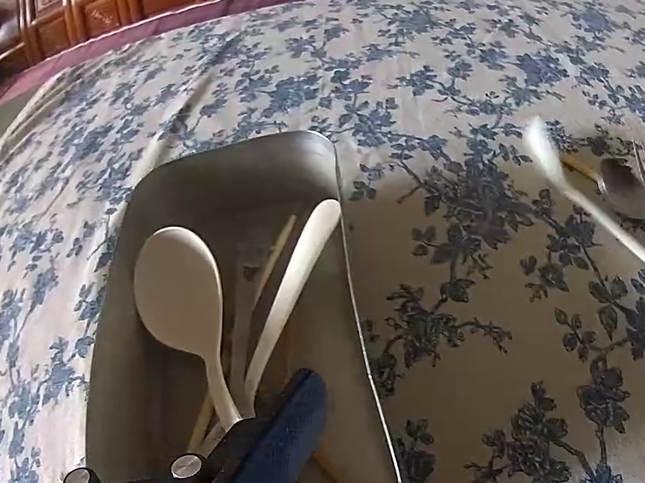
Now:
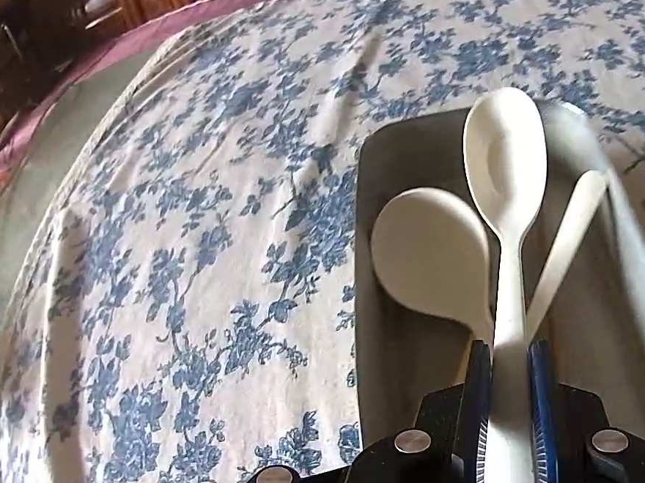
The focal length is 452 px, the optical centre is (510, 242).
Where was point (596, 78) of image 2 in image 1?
[398, 106]
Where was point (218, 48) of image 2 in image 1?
[83, 91]
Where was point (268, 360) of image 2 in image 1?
[71, 392]
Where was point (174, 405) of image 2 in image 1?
[8, 433]
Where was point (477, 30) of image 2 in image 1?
[299, 65]
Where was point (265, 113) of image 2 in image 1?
[103, 157]
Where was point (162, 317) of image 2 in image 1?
[4, 353]
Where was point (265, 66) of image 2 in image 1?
[114, 110]
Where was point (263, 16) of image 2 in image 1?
[126, 58]
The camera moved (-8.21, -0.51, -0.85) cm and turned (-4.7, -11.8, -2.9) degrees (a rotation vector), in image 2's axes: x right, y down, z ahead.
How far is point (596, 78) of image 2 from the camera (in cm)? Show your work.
Same point in image 1: (398, 106)
Lens distortion: too large to triangulate
Estimated depth ≈ 34.5 cm
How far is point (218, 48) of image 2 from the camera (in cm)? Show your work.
Same point in image 1: (83, 91)
Lens distortion: too large to triangulate
Estimated depth ≈ 44.1 cm
